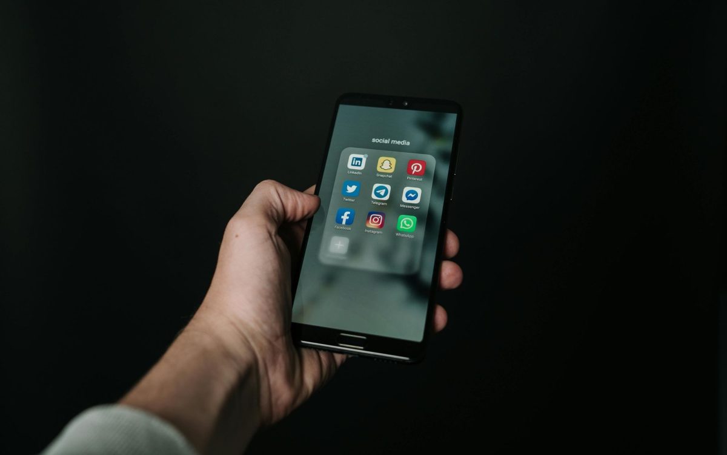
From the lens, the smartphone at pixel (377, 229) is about 23.0 inches away.
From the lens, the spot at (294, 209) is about 22.9 inches away.
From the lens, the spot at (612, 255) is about 29.2 inches away.
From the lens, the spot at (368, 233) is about 23.0 inches away.
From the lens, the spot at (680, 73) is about 28.3 inches away.
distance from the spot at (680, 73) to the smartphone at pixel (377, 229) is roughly 11.0 inches
